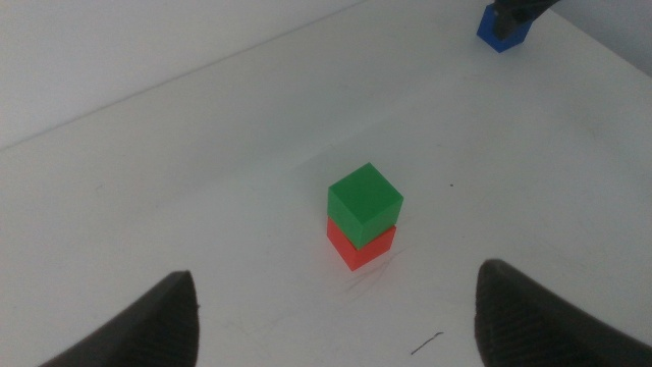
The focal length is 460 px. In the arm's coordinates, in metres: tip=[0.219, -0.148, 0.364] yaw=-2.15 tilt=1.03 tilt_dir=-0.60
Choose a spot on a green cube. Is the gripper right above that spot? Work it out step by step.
Green cube: at (365, 200)
Where the gripper would land: below the image
Offset right in the image ≈ 0.034 m
Offset up in the image ≈ 0.186 m
Image right, in the arm's axes = (cos(yaw), sin(yaw)) = (cos(-2.15), sin(-2.15)) = (-0.547, -0.837)
Image up, in the arm's axes = (-sin(yaw), cos(yaw)) = (0.837, -0.547)
Move = offset right × image right + offset up × image up = 0.034 × (-0.547, -0.837) + 0.186 × (0.837, -0.547) = (0.137, -0.130) m
Goal = tip + move = (0.219, -0.148) + (0.137, -0.130) = (0.356, -0.278) m
Length of the move = √(0.137² + (-0.130)²) = 0.189 m
Lined up (within 0.02 m)? 0.189 ≥ 0.02, so no
